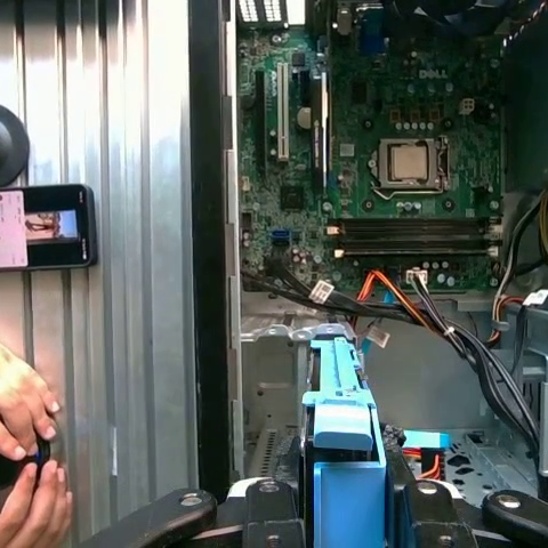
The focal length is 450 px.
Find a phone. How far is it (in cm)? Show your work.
Pixel: (18, 227)
Opposite edges: (18, 187), (22, 268)
Span in the image = √((22 - 18)² + (268 - 187)²) = 81 px
True span ≈ 7.7 cm
Distance = focal length · true span / span in the image = 450 · 7.7 / 81 = 42.8 cm
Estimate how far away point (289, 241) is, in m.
0.417
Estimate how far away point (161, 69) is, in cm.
43.0
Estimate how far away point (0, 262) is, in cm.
42.8
